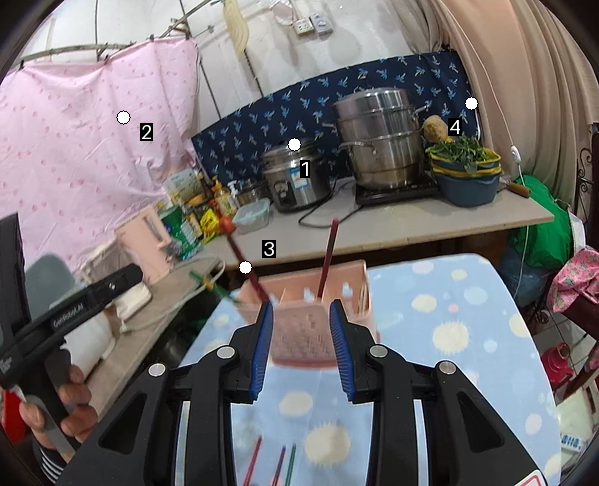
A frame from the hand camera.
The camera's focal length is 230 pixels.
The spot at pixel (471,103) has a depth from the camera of 615 millimetres.
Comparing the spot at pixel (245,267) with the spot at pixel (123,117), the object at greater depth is the spot at pixel (123,117).
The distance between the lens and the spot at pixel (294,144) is 786 millimetres.
